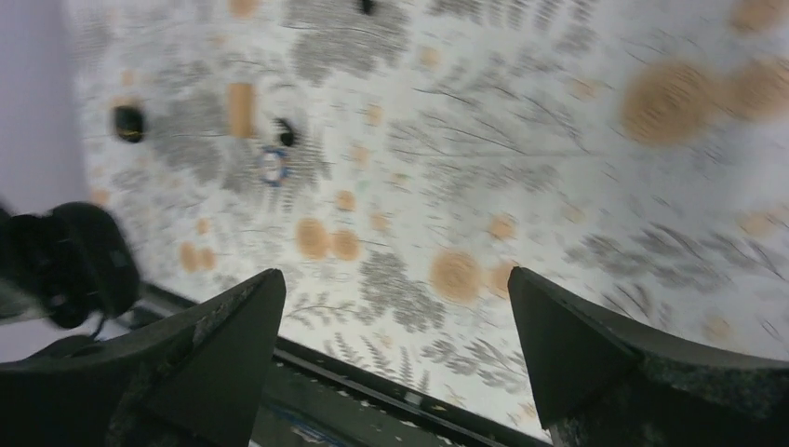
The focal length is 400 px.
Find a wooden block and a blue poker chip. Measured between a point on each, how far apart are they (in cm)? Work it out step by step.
Wooden block: at (239, 90), depth ≈ 39.6 cm
Blue poker chip: at (272, 157), depth ≈ 38.9 cm
Offset in the image plane ≈ 7.6 cm
Depth offset = 39.6 - 38.9 = 0.7 cm
Total distance = sqrt(offset in the image plane^2 + depth offset^2) = sqrt(7.6^2 + 0.7^2) = 7.6 cm
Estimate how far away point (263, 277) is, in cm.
13.3
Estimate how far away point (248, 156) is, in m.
0.409
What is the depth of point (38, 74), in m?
0.613
